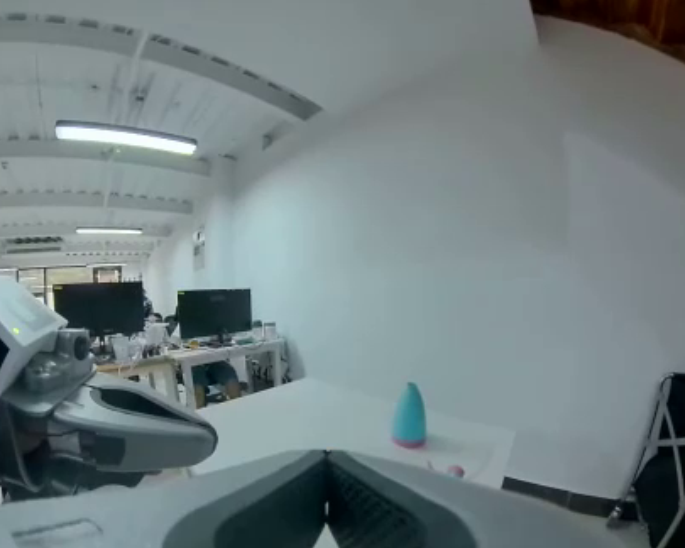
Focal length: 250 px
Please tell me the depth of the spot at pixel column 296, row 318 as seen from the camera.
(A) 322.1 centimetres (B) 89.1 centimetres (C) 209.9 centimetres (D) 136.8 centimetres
(C)
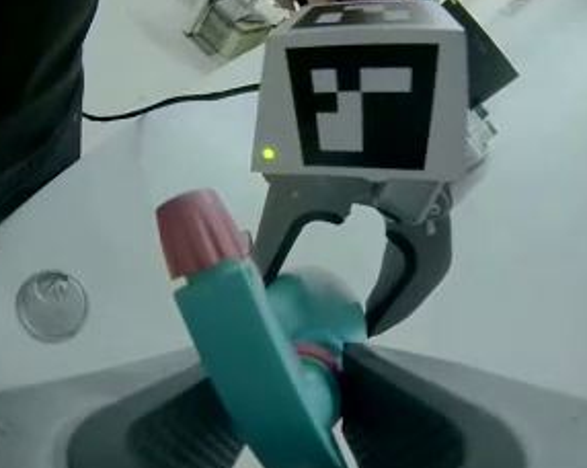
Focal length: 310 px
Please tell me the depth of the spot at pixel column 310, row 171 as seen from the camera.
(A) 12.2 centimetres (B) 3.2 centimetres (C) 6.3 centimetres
(A)
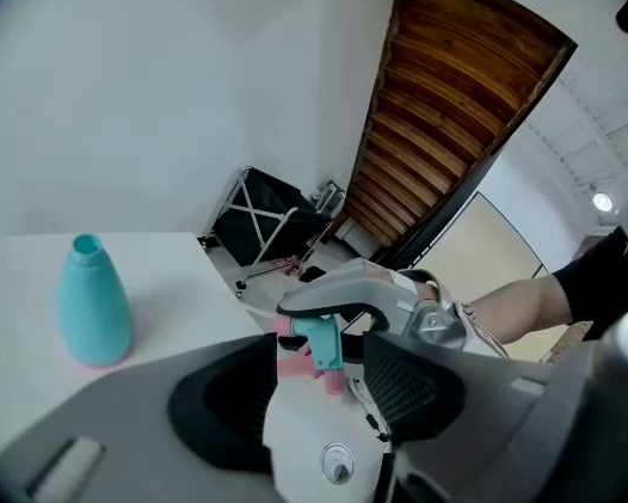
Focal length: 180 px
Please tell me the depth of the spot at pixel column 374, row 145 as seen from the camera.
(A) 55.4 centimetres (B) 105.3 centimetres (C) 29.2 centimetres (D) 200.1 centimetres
(D)
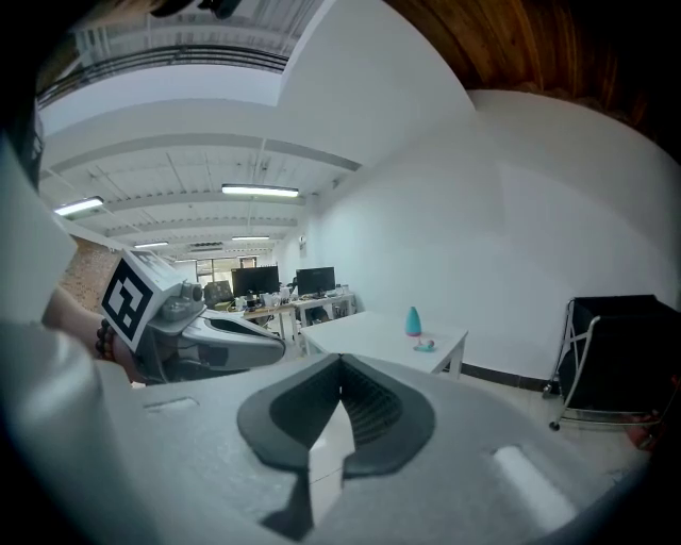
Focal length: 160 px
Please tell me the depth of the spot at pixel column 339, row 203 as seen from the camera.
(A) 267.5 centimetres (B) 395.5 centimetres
(A)
